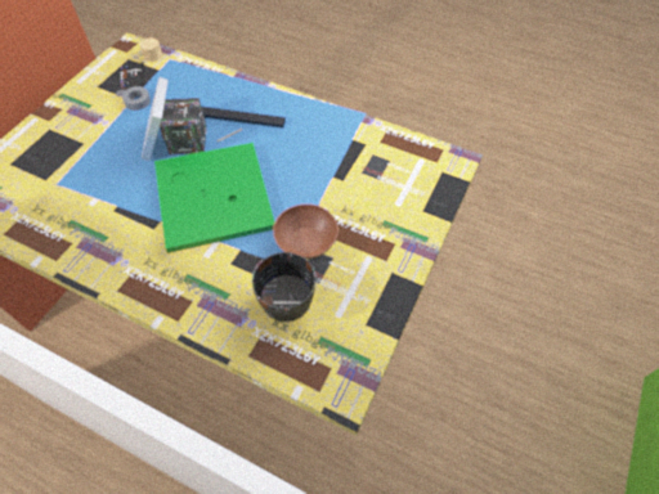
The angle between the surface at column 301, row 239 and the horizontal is 0 degrees.
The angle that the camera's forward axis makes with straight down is 33 degrees.
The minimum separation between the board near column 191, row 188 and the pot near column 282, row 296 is 10.1 cm.
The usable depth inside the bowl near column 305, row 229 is 3.3 cm.
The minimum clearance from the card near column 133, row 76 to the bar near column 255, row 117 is 10.5 cm.
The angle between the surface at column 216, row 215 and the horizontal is 0 degrees.
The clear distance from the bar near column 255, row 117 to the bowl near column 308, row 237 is 24.3 cm.
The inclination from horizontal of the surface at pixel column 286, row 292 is 0 degrees.
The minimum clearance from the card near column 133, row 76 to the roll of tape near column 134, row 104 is 2.5 cm.
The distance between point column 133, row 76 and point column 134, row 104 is 12.0 cm.
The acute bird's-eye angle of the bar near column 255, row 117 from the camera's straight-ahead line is 80 degrees.
